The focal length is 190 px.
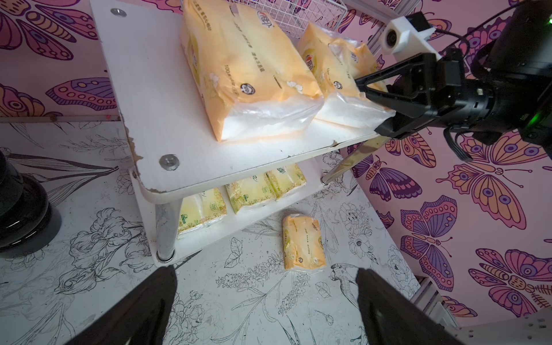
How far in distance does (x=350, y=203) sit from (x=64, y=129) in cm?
82.1

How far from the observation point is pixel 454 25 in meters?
0.529

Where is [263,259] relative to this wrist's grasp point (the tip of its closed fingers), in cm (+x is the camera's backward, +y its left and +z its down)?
(-37.5, 1.0, 15.4)

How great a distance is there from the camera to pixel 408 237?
0.693m

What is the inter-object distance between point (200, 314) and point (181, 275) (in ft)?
0.257

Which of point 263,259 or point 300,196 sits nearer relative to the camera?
point 263,259

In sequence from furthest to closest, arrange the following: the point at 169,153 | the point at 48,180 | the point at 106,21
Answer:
the point at 48,180
the point at 106,21
the point at 169,153

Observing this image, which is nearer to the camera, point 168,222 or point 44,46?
point 168,222

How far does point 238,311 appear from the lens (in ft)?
1.304

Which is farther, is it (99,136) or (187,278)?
(99,136)

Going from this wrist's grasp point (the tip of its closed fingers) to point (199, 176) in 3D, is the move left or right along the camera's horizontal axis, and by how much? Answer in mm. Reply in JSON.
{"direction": "left", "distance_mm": 47}

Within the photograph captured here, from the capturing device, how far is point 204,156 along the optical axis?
141 millimetres

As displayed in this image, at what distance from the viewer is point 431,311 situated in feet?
1.952

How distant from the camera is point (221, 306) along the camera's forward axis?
0.391 m

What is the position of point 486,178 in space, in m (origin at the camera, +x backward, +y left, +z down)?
(-0.517, -0.589, 0.022)

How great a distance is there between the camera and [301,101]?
0.489 feet

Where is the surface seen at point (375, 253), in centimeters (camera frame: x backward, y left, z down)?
(-62.2, -34.6, 25.5)

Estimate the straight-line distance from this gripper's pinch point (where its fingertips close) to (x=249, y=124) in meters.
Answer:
0.095

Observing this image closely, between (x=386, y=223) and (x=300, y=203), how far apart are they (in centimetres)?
40.4

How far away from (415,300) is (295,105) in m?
0.752

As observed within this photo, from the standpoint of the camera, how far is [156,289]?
79 mm

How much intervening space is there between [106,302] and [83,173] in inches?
9.81

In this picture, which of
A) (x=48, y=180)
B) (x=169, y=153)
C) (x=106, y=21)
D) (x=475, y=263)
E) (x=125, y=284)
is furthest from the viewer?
(x=475, y=263)

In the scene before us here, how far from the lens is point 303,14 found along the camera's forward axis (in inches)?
19.95

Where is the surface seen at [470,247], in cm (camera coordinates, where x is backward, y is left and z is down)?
(-56.5, -59.4, 21.5)

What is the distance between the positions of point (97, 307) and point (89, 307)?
0.038 feet

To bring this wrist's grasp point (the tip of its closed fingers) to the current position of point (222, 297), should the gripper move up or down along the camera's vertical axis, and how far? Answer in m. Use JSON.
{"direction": "down", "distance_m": 0.198}
